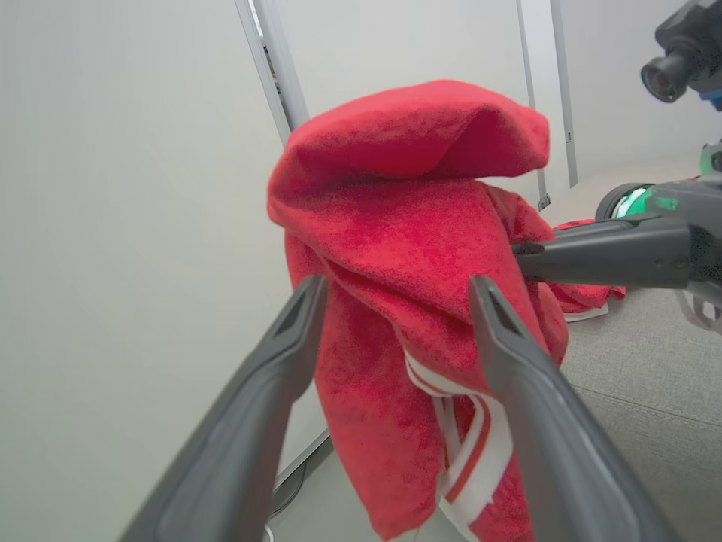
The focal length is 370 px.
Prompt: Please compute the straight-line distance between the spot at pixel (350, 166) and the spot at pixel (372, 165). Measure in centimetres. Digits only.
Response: 0.7

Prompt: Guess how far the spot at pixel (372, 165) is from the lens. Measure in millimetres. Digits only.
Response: 110

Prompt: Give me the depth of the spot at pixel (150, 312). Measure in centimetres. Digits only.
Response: 59.6

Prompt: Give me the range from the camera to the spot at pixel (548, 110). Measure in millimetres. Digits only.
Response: 1220

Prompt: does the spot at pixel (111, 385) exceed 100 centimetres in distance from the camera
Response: No

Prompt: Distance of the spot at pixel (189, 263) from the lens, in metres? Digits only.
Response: 0.625

